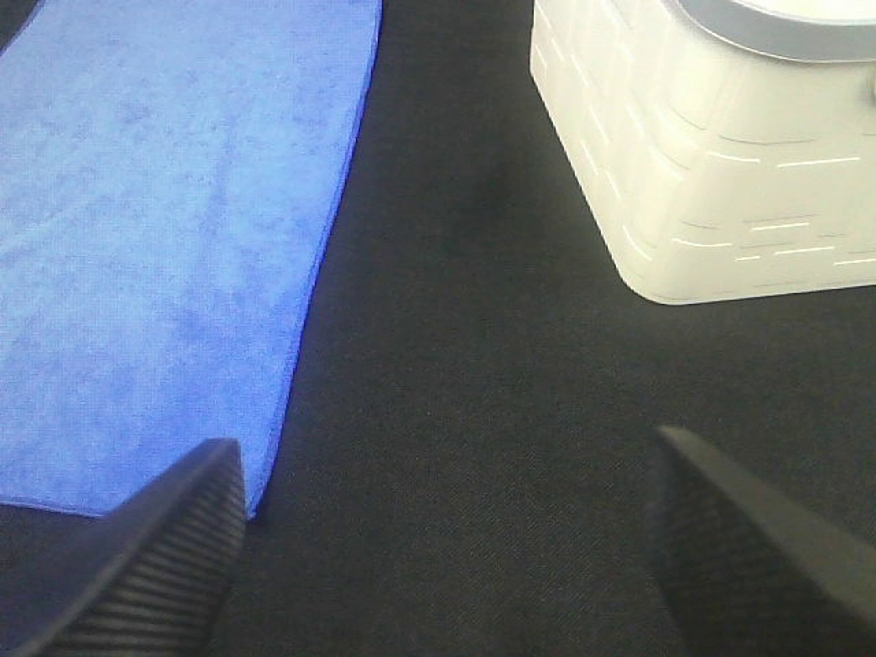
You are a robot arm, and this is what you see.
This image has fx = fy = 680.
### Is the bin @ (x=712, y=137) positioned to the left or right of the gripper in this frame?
right

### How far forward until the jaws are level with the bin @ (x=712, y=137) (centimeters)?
24.5

